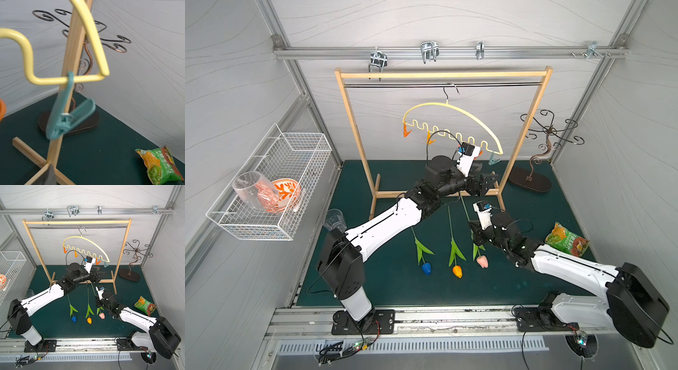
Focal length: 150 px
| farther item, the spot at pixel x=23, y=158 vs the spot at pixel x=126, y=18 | the spot at pixel x=126, y=18 |
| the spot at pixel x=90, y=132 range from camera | 58.2 centimetres |
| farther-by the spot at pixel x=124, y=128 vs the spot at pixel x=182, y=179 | 16.7 centimetres |
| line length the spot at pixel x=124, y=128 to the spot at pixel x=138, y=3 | 44.3 centimetres |
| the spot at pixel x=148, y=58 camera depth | 54.6 centimetres |
